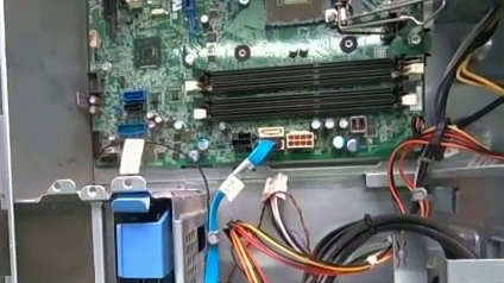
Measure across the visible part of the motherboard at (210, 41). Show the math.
Actual span ~ 24.3 cm
Edges: (88, 41), (426, 41)
Span in the image = 426 - 88 = 338 px
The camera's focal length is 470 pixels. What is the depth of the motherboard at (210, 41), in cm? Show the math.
Distance from the camera = focal length * actual span / span in the image = 470 * 24.3 / 338 = 33.8 cm
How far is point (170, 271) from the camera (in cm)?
22.6
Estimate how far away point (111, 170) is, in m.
0.372
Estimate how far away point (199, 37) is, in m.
0.348
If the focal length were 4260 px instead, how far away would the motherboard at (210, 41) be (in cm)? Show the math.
Distance from the camera = focal length * actual span / span in the image = 4260 * 24.3 / 338 = 306.3 cm
